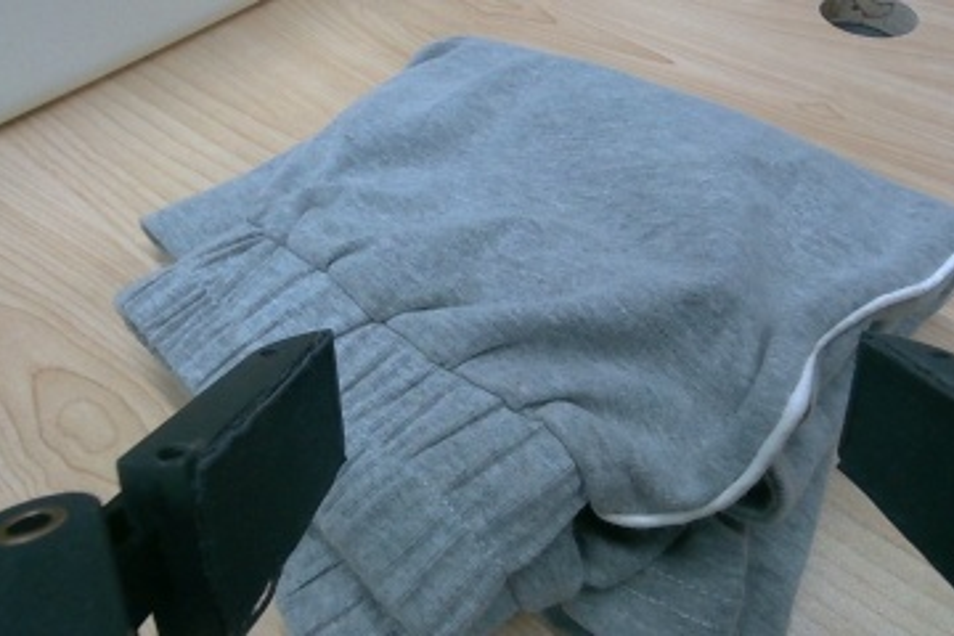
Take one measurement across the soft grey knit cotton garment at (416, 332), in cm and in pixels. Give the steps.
True span ≈ 23.5 cm
Endpoints: (148, 225), (819, 494)
Span in pixels = √((819 - 148)² + (494 - 225)²) = 723 px
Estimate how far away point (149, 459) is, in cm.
5.6
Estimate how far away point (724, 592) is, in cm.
12.7
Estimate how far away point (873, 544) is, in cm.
15.1
